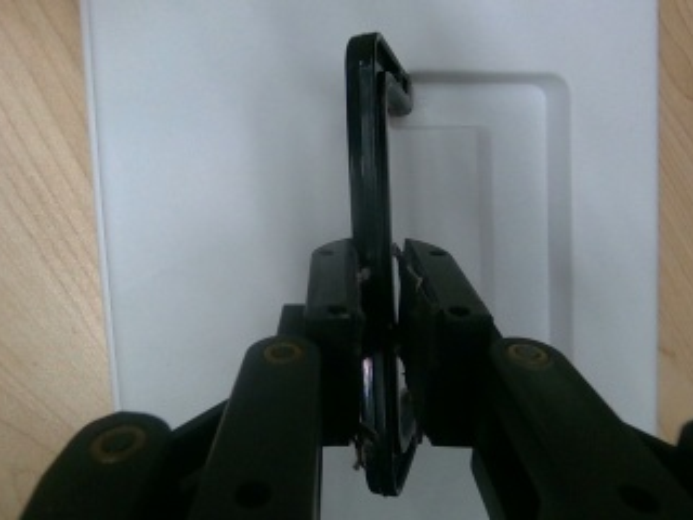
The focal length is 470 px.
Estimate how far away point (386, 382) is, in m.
0.089
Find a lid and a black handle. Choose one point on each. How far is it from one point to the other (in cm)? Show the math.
Lid: at (219, 163), depth ≈ 13.2 cm
Black handle: at (369, 139), depth ≈ 8.4 cm
Gap in the image plane ≈ 3.8 cm
Depth gap = 13.2 - 8.4 = 4.8 cm
Distance = √(gap in the image plane² + depth gap²) = √(3.8² + 4.8²) = 6.1 cm
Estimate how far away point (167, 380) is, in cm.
13.9
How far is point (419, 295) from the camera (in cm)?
8.6
